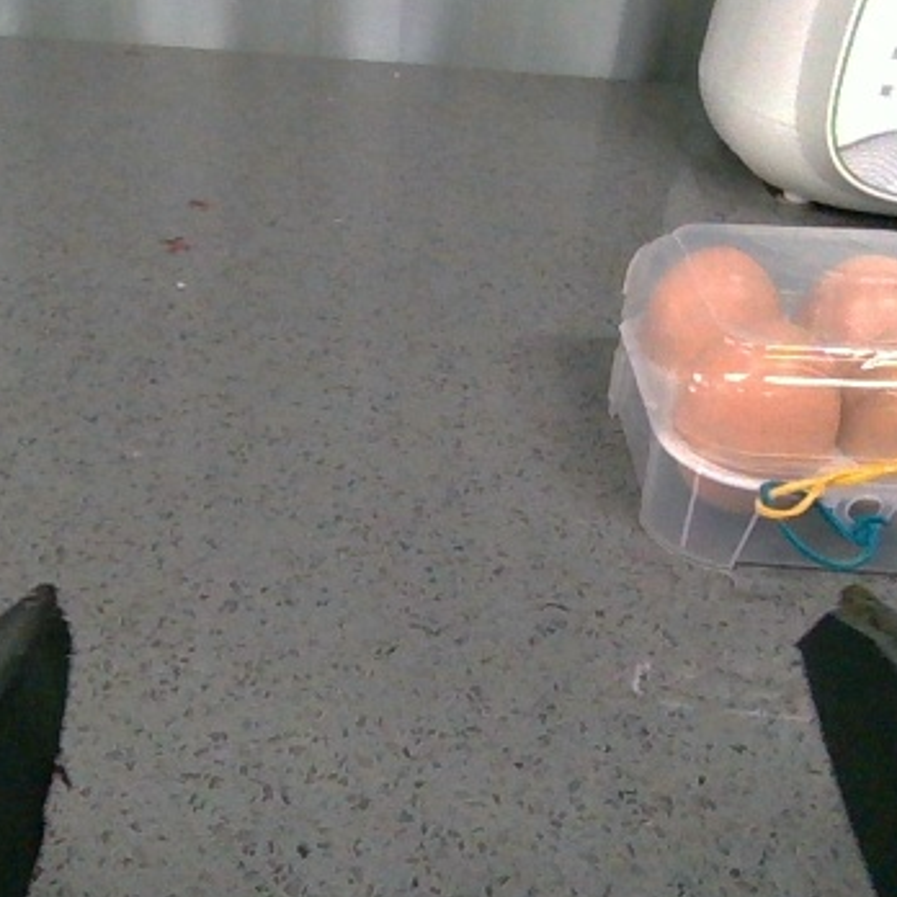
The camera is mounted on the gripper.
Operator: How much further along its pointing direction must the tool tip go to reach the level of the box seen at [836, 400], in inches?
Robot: 5.9
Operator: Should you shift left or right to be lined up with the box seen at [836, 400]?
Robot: right
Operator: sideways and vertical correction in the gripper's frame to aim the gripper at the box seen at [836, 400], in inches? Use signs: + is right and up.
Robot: (4.6, -2.4)
